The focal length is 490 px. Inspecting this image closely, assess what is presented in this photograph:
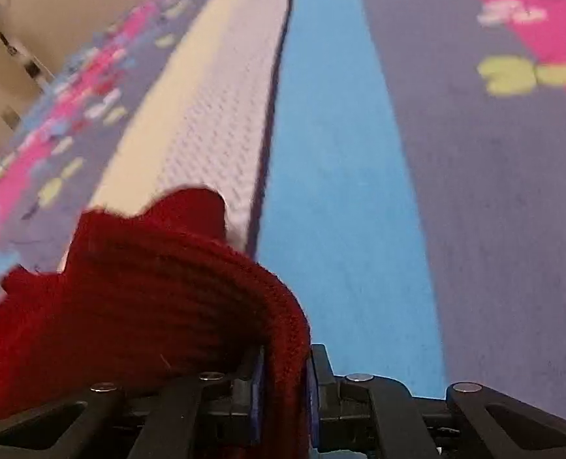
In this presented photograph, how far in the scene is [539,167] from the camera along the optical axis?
0.233 meters

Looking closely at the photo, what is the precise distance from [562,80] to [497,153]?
8.7 cm

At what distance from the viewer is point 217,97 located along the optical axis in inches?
19.25

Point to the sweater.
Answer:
(135, 285)

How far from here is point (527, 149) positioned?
0.806 feet

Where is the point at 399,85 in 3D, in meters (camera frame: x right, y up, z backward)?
(0.087, 0.108, -0.350)

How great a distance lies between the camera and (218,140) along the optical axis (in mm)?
417

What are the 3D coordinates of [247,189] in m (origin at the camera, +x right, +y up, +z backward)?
(-0.025, 0.028, -0.341)

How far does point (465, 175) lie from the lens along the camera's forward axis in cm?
25.4

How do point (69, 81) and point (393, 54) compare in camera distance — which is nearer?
point (393, 54)

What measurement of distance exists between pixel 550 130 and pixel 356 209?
124 mm

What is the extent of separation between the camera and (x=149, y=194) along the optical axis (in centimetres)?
40.7

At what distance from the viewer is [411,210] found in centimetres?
25.2

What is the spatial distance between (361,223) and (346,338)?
0.073 meters

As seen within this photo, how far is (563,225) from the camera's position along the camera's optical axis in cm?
20.1

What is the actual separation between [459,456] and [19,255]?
49.0 centimetres

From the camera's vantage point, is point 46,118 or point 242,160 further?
point 46,118

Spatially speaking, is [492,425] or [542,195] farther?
[542,195]
